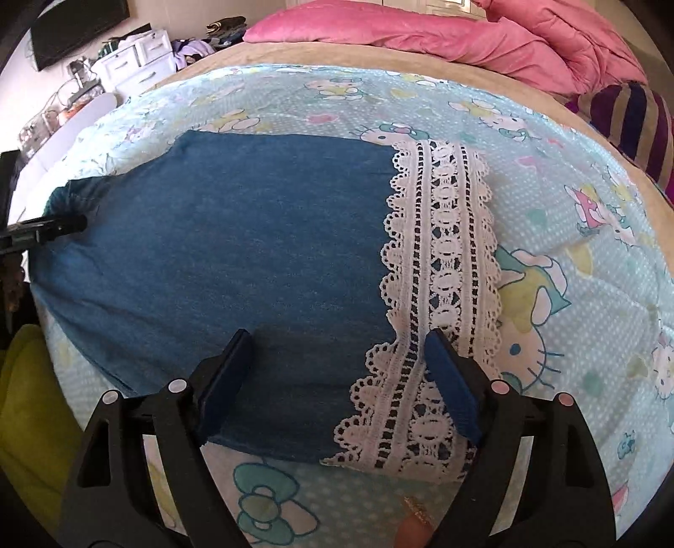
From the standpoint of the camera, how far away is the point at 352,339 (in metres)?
0.111

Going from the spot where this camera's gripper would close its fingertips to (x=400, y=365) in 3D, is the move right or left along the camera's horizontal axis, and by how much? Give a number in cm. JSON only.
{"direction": "right", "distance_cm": 2.6}

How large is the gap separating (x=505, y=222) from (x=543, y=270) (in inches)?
1.70

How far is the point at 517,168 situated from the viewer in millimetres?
185

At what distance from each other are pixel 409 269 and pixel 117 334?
0.175 meters

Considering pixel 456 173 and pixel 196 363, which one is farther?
pixel 456 173

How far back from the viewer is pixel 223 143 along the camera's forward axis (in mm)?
213

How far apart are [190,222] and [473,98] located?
1.280 feet

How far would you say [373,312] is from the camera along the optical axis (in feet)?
0.384

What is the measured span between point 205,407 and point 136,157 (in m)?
0.390

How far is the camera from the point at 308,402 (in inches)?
3.77

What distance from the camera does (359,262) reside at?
0.431 ft

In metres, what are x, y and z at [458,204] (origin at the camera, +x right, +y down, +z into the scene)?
(0.072, -0.038, 0.138)

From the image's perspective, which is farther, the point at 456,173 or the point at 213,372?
the point at 456,173

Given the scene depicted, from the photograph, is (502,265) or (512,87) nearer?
(502,265)

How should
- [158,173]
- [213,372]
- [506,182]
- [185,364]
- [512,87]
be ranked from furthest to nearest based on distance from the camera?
[512,87] → [158,173] → [506,182] → [185,364] → [213,372]

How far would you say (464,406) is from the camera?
2.66 inches

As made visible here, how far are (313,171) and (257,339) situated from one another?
4.77 inches

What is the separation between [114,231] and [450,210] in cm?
26.5

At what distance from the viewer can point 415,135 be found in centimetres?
21.7

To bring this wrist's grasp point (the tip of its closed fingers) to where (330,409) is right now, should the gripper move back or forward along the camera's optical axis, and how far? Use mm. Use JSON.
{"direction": "back", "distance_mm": 35}

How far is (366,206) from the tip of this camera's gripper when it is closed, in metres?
0.079

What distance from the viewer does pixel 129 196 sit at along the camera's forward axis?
0.632 feet

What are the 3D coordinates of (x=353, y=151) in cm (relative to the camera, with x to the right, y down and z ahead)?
(1.3, -8.9, 18.4)

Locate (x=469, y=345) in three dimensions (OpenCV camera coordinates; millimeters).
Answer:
(60, 34, 102)

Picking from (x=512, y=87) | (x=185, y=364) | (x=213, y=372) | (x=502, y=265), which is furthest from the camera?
(x=512, y=87)

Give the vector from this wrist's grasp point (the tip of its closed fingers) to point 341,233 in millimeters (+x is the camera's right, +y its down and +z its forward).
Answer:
(2, -56, 13)
